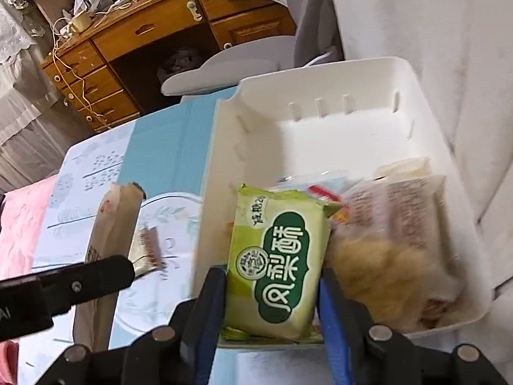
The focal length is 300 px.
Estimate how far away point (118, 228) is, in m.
0.138
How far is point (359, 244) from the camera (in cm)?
22.3
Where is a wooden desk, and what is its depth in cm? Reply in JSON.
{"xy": [171, 20], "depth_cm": 95.3}
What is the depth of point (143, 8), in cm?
89.0
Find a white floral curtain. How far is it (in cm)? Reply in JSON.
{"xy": [492, 6], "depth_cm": 9.8}
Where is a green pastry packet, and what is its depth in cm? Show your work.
Position in the image: (279, 257)
Edges: (228, 256), (321, 270)
Apparent size = √((321 - 228)² + (270 - 256)²) = 94 px
Real size ≈ 3.8 cm
Depth = focal length × real size / apparent size = 300 × 3.8 / 94 = 12.1 cm
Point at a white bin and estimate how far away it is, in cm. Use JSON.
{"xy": [368, 75], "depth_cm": 35.0}
